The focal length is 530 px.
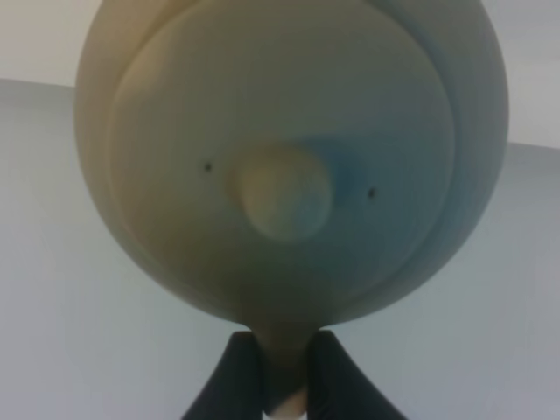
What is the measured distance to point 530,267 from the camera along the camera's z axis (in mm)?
427

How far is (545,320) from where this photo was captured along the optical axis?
0.427m

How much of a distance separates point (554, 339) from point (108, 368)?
0.348 m

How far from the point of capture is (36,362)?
391mm

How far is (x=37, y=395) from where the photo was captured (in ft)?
1.284

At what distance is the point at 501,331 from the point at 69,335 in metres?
0.332

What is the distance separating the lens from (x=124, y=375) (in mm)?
411

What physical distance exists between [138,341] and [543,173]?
34.0 cm

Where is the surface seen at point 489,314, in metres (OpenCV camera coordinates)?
(0.166, 0.084, 0.423)

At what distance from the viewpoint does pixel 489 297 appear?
0.424 meters

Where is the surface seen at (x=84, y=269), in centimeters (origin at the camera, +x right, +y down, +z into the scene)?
(-14.5, 4.6, 39.8)

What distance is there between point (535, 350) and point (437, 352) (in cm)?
7.9

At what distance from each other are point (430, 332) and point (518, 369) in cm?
7.4

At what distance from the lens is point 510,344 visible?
1.381 feet

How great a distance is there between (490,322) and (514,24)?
0.240m

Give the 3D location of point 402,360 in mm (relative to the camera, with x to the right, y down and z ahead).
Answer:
(95, 118, 411)

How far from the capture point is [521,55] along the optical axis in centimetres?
30.5

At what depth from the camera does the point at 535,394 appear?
41.7 cm
